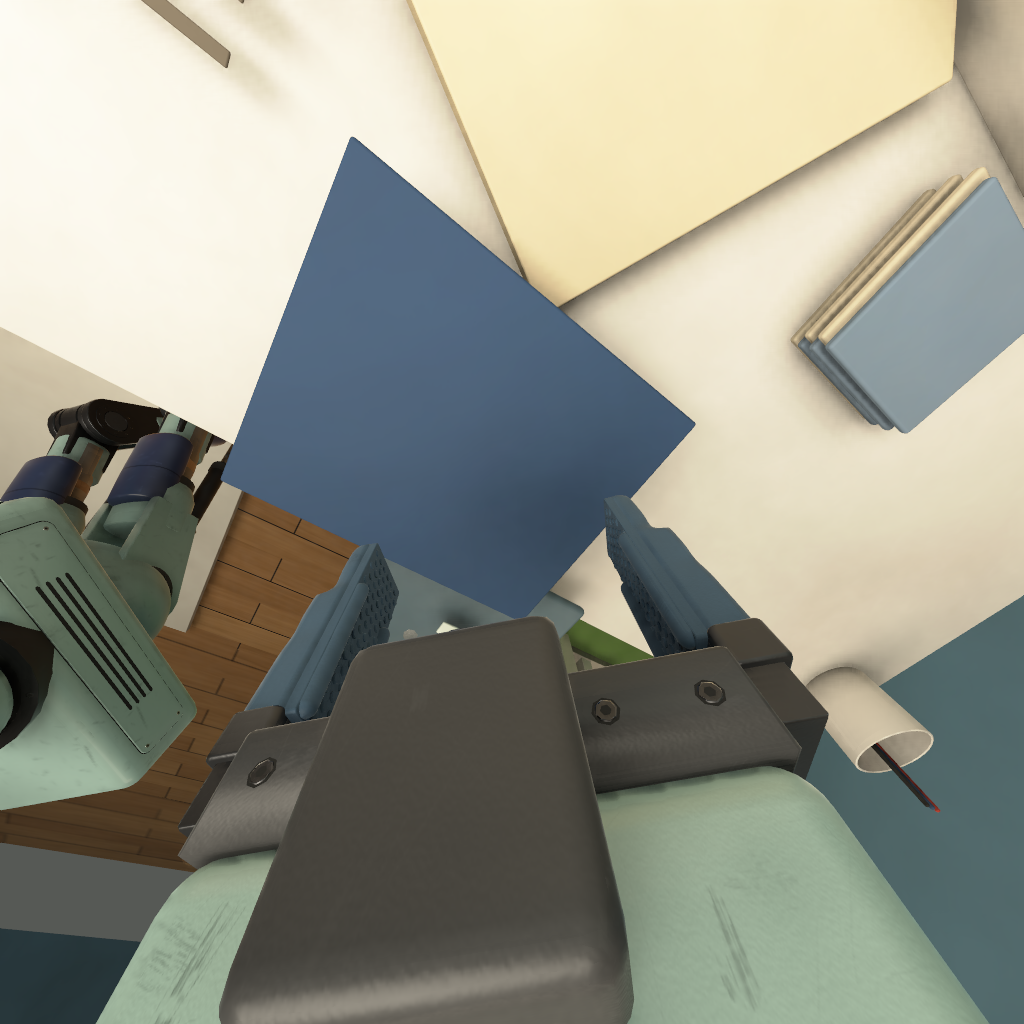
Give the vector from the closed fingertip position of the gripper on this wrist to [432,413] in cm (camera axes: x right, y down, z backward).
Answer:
(-4.6, -8.1, -8.6)

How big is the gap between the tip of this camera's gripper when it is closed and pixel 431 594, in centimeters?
22.8

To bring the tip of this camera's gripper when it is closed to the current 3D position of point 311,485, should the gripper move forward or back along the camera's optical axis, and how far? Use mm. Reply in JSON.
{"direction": "forward", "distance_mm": 102}

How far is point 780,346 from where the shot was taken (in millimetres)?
333

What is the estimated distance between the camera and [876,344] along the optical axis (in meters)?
0.29

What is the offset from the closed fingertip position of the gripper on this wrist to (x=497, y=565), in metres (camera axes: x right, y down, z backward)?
(-0.005, 0.029, -0.146)

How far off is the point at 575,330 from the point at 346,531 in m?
0.22

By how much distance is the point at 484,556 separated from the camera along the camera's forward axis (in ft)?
0.98

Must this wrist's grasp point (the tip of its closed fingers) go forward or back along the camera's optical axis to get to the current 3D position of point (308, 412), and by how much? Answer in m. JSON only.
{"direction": "forward", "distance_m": 0.080}

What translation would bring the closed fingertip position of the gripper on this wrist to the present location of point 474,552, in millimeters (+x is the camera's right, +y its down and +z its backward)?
(-24, 18, -138)

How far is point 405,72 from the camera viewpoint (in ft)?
0.78

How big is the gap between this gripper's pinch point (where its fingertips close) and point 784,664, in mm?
105

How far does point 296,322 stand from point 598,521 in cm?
24.2

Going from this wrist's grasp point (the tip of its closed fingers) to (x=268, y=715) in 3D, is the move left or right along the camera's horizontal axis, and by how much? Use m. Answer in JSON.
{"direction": "left", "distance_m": 0.049}

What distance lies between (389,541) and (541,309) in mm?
196

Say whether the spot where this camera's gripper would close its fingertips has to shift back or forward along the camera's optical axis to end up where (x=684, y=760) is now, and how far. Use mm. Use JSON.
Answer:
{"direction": "back", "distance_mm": 104}

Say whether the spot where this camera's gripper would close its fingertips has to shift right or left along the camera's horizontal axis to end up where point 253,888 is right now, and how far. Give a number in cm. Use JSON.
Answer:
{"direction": "left", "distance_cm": 2.8}

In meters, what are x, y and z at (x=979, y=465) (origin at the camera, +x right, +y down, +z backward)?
(0.522, -0.052, -0.406)

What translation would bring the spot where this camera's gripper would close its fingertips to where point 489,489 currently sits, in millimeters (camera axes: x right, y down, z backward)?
(-10, -32, -114)

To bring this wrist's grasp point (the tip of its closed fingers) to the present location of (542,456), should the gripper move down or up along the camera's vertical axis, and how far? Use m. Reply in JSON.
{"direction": "up", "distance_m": 0.056}
